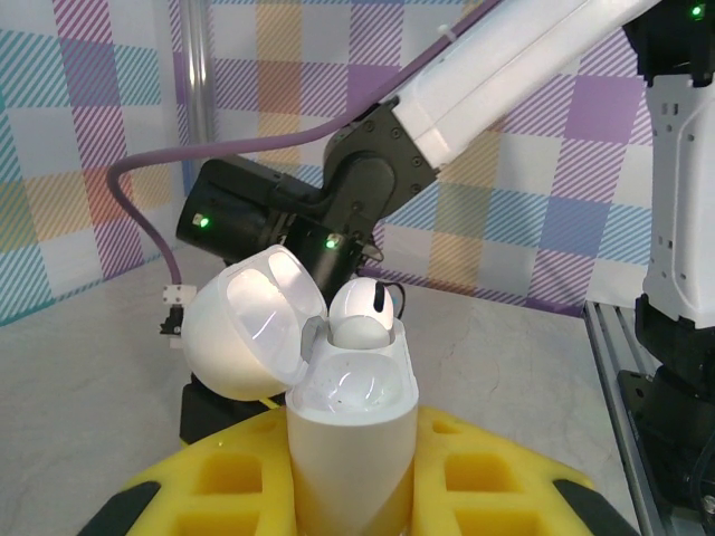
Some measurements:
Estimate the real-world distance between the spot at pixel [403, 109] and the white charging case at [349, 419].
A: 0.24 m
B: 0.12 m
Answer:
A: 0.24 m
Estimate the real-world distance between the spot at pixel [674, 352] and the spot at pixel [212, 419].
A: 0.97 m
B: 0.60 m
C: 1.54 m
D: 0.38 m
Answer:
D: 0.38 m
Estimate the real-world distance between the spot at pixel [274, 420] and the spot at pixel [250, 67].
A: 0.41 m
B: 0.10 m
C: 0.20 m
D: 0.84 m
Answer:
D: 0.84 m
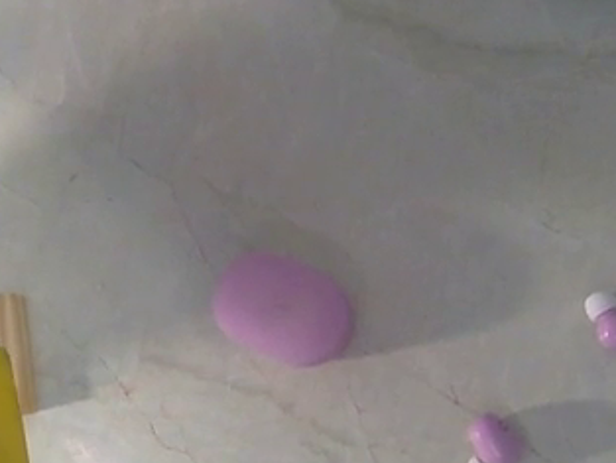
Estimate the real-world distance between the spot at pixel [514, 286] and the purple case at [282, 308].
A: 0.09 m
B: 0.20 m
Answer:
A: 0.09 m
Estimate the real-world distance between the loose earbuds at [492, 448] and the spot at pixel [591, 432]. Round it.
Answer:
0.04 m
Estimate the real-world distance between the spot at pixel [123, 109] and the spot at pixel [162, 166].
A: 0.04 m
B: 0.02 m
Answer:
A: 0.04 m
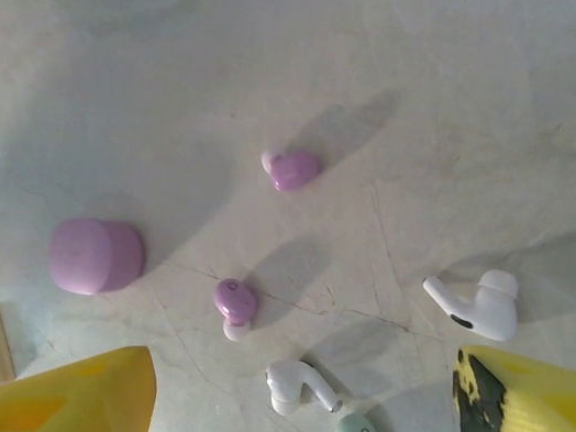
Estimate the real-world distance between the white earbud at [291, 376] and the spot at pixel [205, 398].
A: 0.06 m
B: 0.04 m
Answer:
A: 0.06 m
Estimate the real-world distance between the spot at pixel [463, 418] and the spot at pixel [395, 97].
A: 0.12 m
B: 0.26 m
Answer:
A: 0.12 m
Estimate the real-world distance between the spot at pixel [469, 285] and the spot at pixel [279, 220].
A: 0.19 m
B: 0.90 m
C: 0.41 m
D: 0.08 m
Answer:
D: 0.08 m
